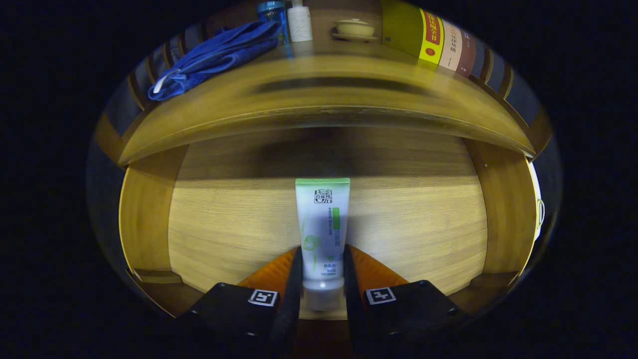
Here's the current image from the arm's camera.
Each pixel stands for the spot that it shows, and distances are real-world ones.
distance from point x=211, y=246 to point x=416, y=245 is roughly 23 cm
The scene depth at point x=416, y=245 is 14 cm.
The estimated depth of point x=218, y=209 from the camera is 16 cm.
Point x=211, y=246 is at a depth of 15 cm.
